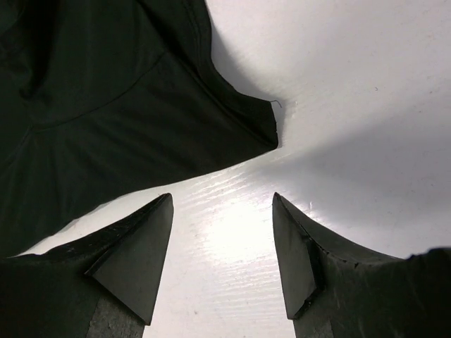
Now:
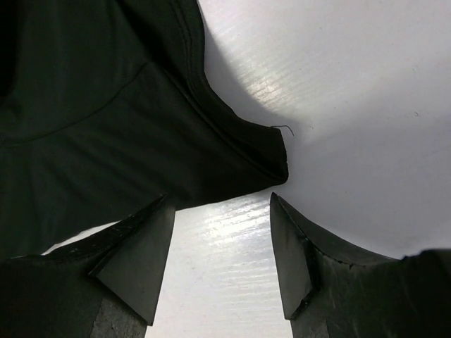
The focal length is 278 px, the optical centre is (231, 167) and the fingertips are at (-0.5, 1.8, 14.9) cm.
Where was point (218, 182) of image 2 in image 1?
[220, 152]
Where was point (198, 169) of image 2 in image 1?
[203, 141]
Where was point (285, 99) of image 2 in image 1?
[275, 80]
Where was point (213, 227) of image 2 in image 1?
[215, 194]
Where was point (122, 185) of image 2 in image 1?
[137, 160]
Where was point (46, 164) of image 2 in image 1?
[69, 145]
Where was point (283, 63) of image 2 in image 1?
[274, 51]
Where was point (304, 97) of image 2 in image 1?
[290, 78]
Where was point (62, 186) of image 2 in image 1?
[83, 165]
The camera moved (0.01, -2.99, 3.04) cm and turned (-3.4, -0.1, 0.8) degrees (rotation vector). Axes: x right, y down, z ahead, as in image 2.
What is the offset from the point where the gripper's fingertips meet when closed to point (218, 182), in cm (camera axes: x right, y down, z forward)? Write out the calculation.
Same point in image 1: (220, 152)
Lens distortion: small
With the camera's turn undone = (220, 152) rotated by (3.4, 0.1, -0.8) degrees = (220, 136)
Parallax in y = 136 - 182 = -46 px
Pixels from centre = 136 - 167 = -31 px
Depth = (focal length * move down - pixels from centre * move ahead) / parallax = (278 * (-2.99) - (-31) * 3.04) / (-46) = (-831.22 - (-94.24)) / (-46) = -736.98 / (-46) = 16.0 cm
Right of the camera = (x - centre x) * depth / focal length = (218 - 231) * 16.0 / 278 = -0.7 cm
Down from the camera = (y - centre y) * depth / focal length = (182 - 167) * 16.0 / 278 = 0.9 cm
Offset = (right, down, depth) - fingertips = (-0.7, 0.9, 16.0) - (-0.5, 1.8, 14.9) = (-0.2, -0.9, 1.1) cm
Would the fingertips close on that exact spot? maybe
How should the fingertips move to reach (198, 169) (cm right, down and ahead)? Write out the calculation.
Same point in image 1: (203, 141)
Lens distortion: small
With the camera's turn undone = (203, 141) rotated by (3.4, 0.1, -0.8) degrees = (203, 125)
Parallax in y = 125 - 169 = -44 px
Pixels from centre = 125 - 167 = -42 px
Depth = (focal length * move down - pixels from centre * move ahead) / parallax = (278 * (-2.99) - (-42) * 3.04) / (-44) = (-831.22 - (-127.68)) / (-44) = -703.54 / (-44) = 16.0 cm
Right of the camera = (x - centre x) * depth / focal length = (198 - 231) * 16.0 / 278 = -1.9 cm
Down from the camera = (y - centre y) * depth / focal length = (169 - 167) * 16.0 / 278 = 0.1 cm
Offset = (right, down, depth) - fingertips = (-1.9, 0.1, 16.0) - (-0.5, 1.8, 14.9) = (-1.4, -1.7, 1.1) cm
Would the fingertips close on that exact spot? no
